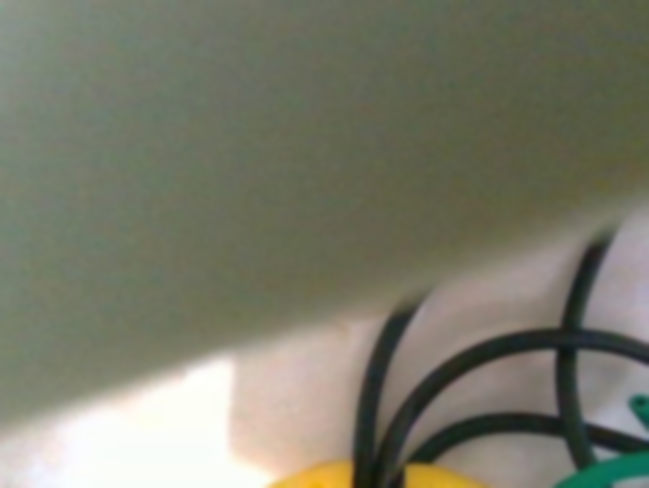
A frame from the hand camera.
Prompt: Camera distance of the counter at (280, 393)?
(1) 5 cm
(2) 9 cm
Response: 2

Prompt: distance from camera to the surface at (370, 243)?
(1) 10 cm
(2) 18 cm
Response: 1

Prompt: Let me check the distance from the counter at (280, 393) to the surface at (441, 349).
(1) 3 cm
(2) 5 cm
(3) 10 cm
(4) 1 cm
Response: 1

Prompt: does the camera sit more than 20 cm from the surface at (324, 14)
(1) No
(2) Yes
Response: 1

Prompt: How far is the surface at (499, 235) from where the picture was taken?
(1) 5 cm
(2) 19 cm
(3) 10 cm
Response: 3

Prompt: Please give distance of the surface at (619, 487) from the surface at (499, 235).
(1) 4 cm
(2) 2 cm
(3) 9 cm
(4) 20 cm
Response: 1

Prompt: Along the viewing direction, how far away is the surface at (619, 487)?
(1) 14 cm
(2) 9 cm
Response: 2

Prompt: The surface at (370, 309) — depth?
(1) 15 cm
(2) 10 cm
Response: 2

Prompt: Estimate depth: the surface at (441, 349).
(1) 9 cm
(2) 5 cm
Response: 1

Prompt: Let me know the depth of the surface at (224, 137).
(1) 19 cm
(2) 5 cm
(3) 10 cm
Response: 3

